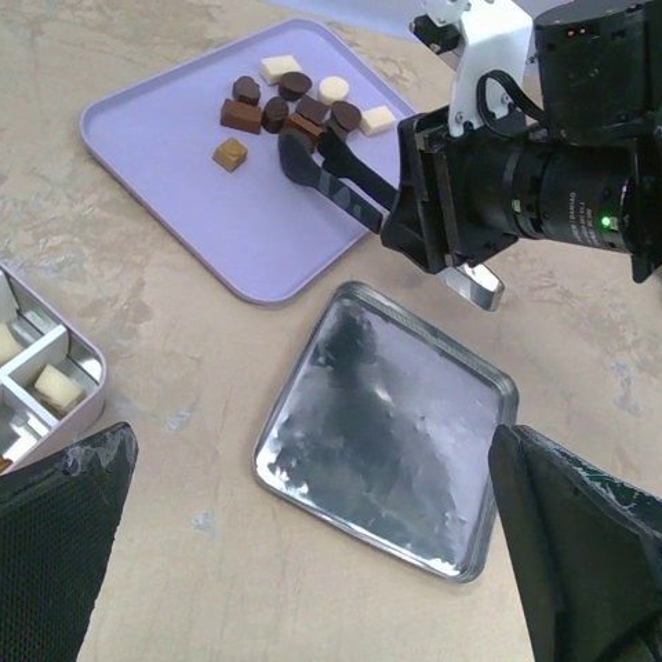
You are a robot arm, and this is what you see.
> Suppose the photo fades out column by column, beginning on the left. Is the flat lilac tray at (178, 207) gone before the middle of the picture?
yes
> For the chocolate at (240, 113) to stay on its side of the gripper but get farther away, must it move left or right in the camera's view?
left
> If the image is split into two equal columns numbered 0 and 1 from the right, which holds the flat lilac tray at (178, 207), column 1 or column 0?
column 1
